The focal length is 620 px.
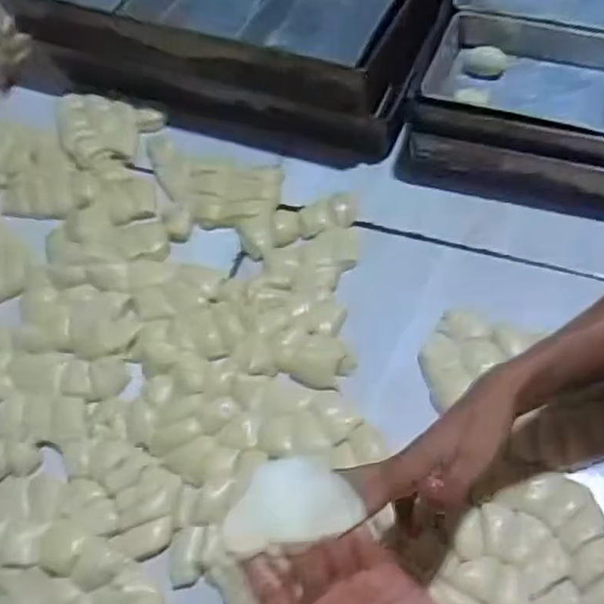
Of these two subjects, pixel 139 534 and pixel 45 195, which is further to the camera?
pixel 45 195

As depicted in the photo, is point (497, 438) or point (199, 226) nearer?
point (497, 438)

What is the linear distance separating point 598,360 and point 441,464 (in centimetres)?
13.9

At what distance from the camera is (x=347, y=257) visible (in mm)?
683

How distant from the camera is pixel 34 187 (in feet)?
2.640

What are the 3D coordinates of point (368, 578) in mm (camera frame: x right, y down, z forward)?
(36, 150, 319)

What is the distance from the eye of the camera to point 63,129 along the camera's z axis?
828 mm

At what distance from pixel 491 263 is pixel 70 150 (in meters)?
0.510

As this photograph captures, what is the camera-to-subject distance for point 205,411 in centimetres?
61.2

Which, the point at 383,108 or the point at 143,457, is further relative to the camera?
the point at 383,108

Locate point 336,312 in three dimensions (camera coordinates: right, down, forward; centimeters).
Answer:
(3.9, 1.3, 65.7)

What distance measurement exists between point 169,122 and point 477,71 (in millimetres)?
379

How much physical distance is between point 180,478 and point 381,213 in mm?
358

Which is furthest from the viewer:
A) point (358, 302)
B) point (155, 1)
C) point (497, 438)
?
point (155, 1)

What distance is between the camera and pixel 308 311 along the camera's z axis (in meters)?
0.660

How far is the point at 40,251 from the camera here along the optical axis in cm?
74.5

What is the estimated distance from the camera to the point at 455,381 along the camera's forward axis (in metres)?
0.583

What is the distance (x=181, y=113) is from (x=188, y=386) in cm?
37.8

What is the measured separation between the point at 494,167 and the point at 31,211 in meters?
0.531

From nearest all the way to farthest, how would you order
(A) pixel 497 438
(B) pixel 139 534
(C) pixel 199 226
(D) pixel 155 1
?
1. (A) pixel 497 438
2. (B) pixel 139 534
3. (C) pixel 199 226
4. (D) pixel 155 1

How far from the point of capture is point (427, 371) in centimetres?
59.1

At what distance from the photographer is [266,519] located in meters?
0.313

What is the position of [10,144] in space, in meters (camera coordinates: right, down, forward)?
(-0.344, -0.183, 0.863)
